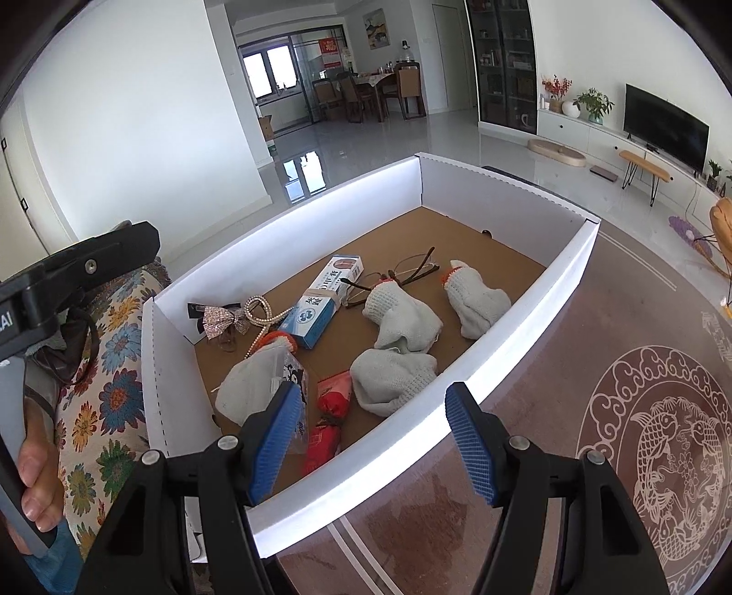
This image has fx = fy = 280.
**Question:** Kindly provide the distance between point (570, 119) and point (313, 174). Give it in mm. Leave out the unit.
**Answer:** 2565

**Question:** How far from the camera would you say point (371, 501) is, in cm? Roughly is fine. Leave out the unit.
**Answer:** 20

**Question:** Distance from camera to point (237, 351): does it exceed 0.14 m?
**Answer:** yes

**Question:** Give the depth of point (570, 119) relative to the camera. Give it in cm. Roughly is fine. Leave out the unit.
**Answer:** 166

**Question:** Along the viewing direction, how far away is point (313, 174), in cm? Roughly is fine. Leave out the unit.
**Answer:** 231

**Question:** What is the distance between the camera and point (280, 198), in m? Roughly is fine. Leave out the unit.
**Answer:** 2.06

